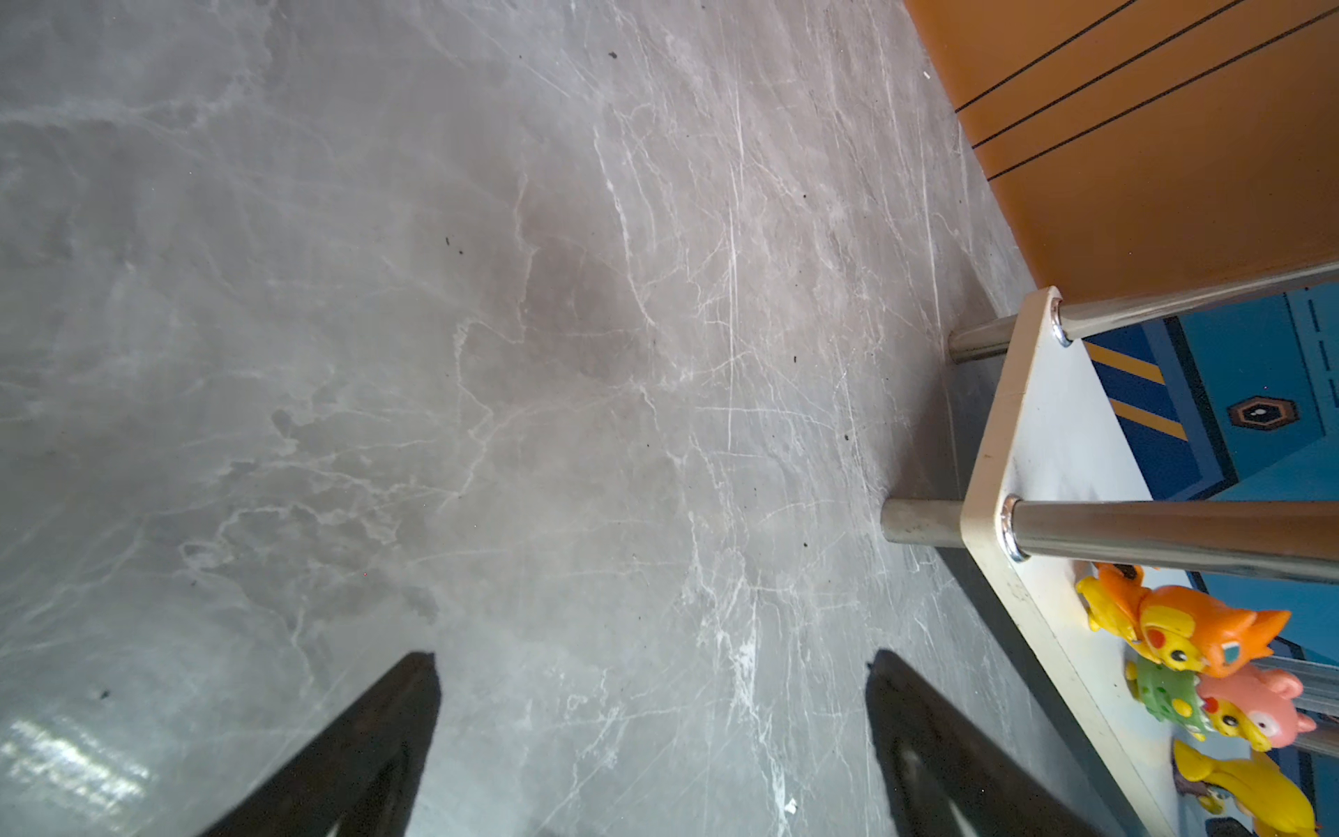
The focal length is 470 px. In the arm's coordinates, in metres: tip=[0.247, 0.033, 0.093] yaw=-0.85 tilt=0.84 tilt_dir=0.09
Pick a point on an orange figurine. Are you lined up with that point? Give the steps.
Orange figurine: at (1174, 623)
Where the gripper would land, going straight down: (515, 605)
Error right in the image ~ 0.285 m
Error up in the image ~ -0.023 m
Image right, in the arm's axes = (cos(yaw), sin(yaw)) = (cos(-0.85), sin(-0.85)) = (0.660, -0.751)
Image up, in the arm's axes = (-sin(yaw), cos(yaw)) = (0.751, 0.660)
Move = error right * image right + error up * image up = 0.285 * (0.660, -0.751) + (-0.023) * (0.751, 0.660) = (0.171, -0.229) m
New position = tip + move = (0.247, 0.033) + (0.171, -0.229) = (0.418, -0.196) m
Distance to move = sqrt(0.171**2 + (-0.229)**2) = 0.286 m
Lined up (within 0.02 m)? 0.286 >= 0.02, so no
